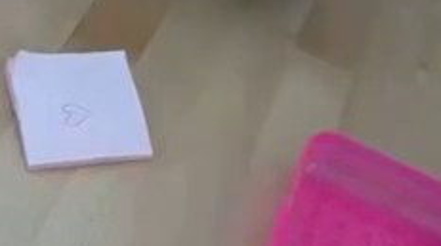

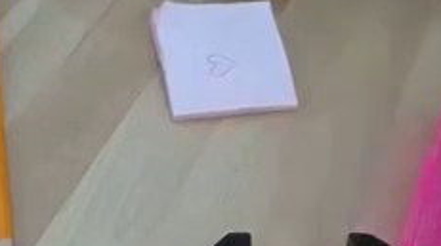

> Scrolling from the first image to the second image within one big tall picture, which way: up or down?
Down
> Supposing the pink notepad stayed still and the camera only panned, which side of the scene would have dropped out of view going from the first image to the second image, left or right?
Right
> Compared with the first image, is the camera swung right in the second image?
No
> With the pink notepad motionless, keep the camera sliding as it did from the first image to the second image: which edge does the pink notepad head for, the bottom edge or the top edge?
The top edge
